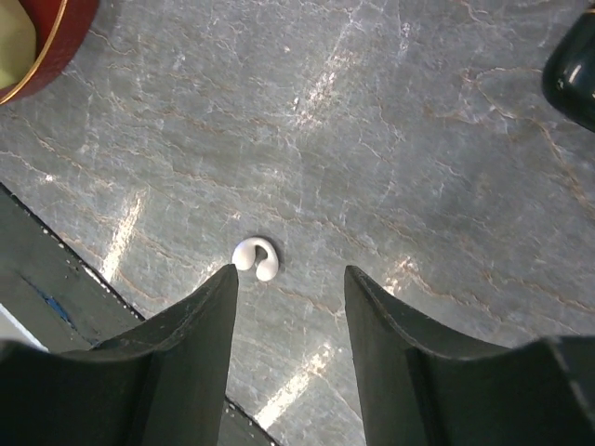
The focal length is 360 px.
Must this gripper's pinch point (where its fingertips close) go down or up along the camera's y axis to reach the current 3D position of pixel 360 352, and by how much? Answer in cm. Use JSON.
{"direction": "down", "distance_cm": 2.0}

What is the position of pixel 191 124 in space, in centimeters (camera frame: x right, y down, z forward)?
(-6.2, -5.9, 21.5)

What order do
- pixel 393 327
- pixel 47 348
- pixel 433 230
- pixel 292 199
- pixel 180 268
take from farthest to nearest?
pixel 47 348, pixel 180 268, pixel 292 199, pixel 433 230, pixel 393 327

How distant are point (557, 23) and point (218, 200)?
0.594 ft

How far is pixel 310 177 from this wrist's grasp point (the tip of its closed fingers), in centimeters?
6.6

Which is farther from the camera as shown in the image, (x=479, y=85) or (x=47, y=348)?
(x=47, y=348)

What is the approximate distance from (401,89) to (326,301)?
120mm

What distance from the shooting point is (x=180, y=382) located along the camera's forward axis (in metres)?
0.07

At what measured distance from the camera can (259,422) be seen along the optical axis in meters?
0.26

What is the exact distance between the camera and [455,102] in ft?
0.53

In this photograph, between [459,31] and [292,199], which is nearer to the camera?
[459,31]

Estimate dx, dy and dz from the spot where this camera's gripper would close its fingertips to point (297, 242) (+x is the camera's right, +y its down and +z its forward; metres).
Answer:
(0.003, -0.010, 0.060)

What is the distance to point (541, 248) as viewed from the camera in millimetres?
163

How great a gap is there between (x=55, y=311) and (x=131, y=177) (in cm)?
16.4

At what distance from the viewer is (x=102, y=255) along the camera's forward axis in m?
0.28

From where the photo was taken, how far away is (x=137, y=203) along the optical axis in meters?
0.25

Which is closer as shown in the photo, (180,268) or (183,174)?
(183,174)

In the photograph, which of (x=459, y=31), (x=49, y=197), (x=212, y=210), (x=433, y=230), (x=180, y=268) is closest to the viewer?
(x=459, y=31)

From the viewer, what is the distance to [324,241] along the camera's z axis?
202 millimetres

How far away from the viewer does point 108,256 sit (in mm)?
274

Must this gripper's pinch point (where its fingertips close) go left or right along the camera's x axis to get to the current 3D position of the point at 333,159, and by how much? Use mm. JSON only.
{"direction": "right", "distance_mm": 21}

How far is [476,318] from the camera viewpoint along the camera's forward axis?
0.18m

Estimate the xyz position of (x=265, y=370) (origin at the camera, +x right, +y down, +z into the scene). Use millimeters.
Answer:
(-20, 99, 245)

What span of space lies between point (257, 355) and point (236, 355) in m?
0.02

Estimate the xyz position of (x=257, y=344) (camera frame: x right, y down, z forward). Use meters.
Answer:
(-0.026, 0.080, 0.241)

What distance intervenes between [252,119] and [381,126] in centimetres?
7.0

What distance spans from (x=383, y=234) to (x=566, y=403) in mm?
157
